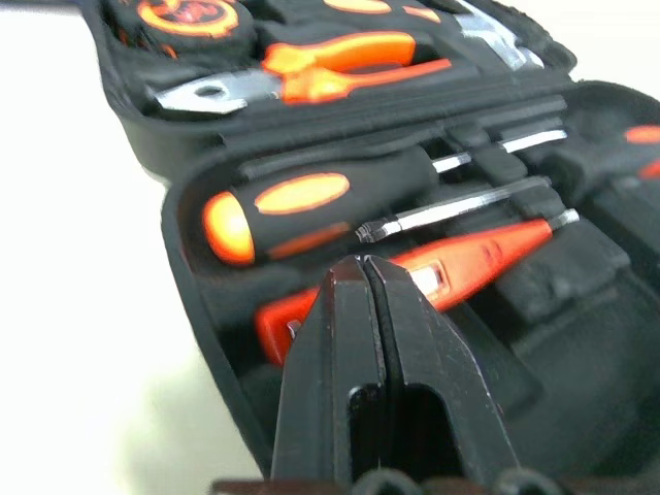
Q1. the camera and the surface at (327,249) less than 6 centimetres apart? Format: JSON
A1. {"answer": false}

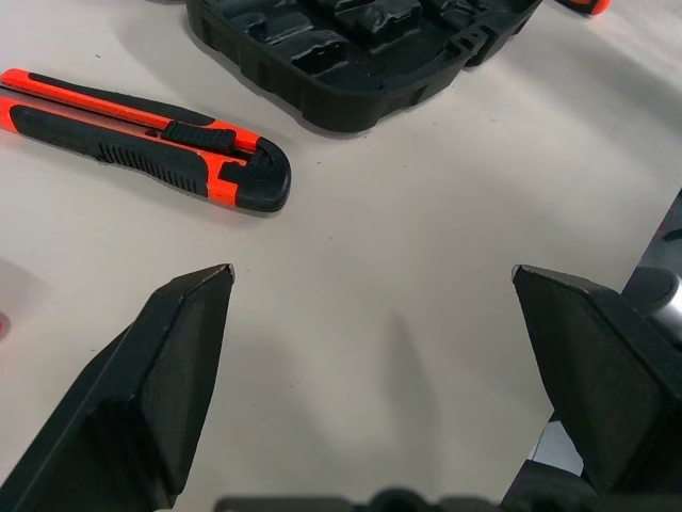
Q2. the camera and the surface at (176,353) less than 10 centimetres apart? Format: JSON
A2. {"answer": true}

